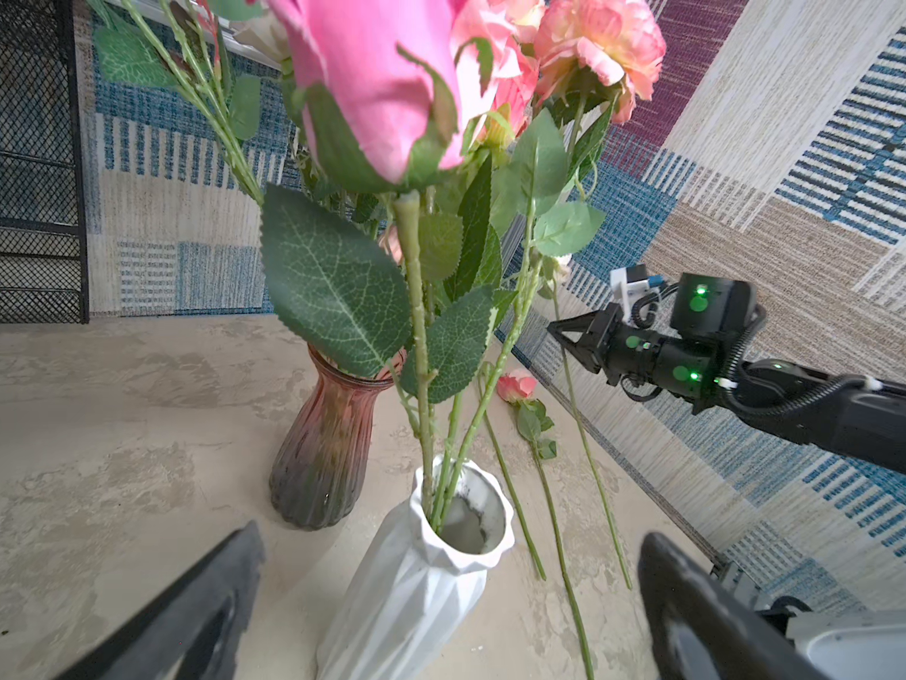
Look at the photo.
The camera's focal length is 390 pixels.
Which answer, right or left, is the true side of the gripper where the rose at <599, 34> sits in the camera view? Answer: right
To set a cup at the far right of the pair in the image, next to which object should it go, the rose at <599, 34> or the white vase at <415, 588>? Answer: the rose
